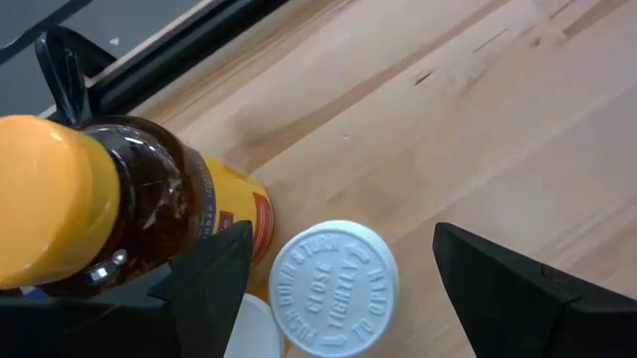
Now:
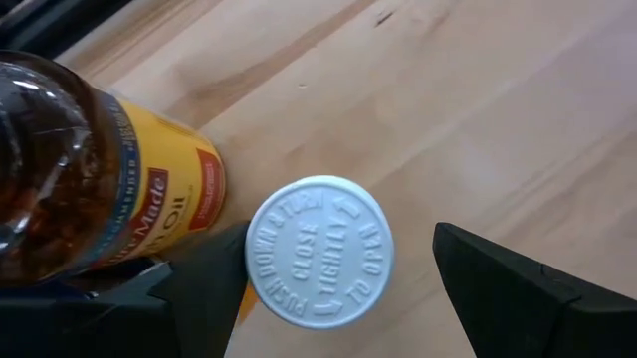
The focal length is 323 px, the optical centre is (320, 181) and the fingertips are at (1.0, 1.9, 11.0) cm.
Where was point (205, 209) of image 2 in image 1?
[256, 246]
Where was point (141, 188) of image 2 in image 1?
[214, 228]
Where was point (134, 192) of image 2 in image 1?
[210, 232]
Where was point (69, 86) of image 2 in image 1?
[165, 141]
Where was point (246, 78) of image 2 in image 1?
[296, 127]
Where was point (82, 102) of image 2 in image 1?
[173, 154]
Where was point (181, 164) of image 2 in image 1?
[243, 207]
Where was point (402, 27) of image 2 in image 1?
[439, 86]
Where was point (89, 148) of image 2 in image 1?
[180, 192]
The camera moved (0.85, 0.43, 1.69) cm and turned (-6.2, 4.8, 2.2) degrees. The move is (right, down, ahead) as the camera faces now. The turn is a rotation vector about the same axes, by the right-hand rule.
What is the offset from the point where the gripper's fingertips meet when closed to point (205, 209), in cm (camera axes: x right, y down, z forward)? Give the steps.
Match in image 1: (256, 246)
Lens distortion: small
Without the rotation = (256, 246) rotated by (6.2, -4.8, -2.2) degrees = (231, 214)
Disparity in x = 231 - 205 = 26 px
Pixels from centre = 231 - 320 = -89 px
Depth = (focal length * move right - pixels from centre * move ahead) / disparity = (323 * 0.85 - (-89) * 1.69) / 26 = (274.55 - (-150.41)) / 26 = 424.96 / 26 = 16.3 cm
Right of the camera = (x - centre x) * depth / focal length = (205 - 320) * 16.3 / 323 = -5.8 cm
Down from the camera = (y - centre y) * depth / focal length = (209 - 181) * 16.3 / 323 = 1.4 cm
Offset = (right, down, depth) - fingertips = (-5.8, 1.4, 16.3) - (1.0, 1.9, 11.0) = (-6.8, -0.5, 5.3) cm
Would closing now pinch that exact spot? no
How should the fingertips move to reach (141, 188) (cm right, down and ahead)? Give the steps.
Match in image 1: (214, 228)
Lens distortion: small
Without the rotation = (214, 228) rotated by (6.2, -4.8, -2.2) degrees = (186, 198)
Disparity in x = 186 - 141 = 45 px
Pixels from centre = 186 - 320 = -134 px
Depth = (focal length * move right - pixels from centre * move ahead) / disparity = (323 * 0.85 - (-134) * 1.69) / 45 = (274.55 - (-226.46)) / 45 = 501.01 / 45 = 11.1 cm
Right of the camera = (x - centre x) * depth / focal length = (141 - 320) * 11.1 / 323 = -6.2 cm
Down from the camera = (y - centre y) * depth / focal length = (188 - 181) * 11.1 / 323 = 0.2 cm
Offset = (right, down, depth) - fingertips = (-6.2, 0.2, 11.1) - (1.0, 1.9, 11.0) = (-7.2, -1.7, 0.1) cm
Would closing now pinch that exact spot? no
